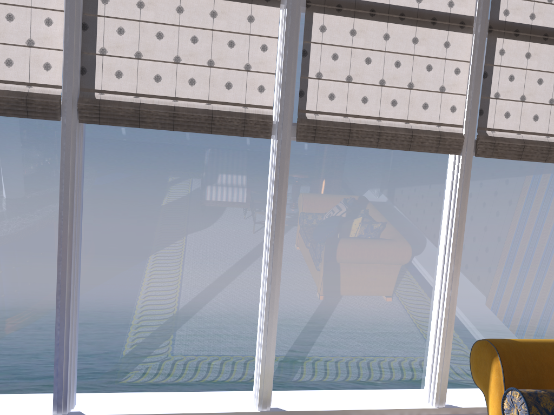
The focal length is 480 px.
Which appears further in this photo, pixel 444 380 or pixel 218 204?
pixel 218 204

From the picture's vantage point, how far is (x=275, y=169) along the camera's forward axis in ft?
11.8

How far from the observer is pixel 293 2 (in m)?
3.48

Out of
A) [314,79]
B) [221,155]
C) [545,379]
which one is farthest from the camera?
[221,155]

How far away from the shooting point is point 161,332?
23.7 metres

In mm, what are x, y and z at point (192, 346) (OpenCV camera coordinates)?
(-4742, 6714, 24106)

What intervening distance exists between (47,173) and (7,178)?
1685 millimetres

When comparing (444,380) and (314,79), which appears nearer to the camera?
(314,79)

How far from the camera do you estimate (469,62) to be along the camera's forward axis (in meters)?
3.82

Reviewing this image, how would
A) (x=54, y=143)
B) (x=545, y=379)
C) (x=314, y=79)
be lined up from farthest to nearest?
(x=54, y=143), (x=314, y=79), (x=545, y=379)

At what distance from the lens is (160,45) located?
3384 mm

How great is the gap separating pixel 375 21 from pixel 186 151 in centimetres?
2289

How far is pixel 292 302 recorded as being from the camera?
83.3 feet

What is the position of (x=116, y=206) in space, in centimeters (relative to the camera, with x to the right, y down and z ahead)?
(-848, -29, 2375)

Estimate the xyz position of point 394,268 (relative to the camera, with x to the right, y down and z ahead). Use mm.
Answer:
(5859, 3088, 26321)

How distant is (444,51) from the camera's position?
148 inches

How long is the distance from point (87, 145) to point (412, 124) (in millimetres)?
23198

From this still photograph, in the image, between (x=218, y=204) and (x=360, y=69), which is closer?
(x=360, y=69)

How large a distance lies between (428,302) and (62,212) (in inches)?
988

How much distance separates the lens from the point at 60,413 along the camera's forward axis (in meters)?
3.50

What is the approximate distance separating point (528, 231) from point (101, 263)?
22.5 meters

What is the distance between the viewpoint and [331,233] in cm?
2630

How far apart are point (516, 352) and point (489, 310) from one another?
26.2m
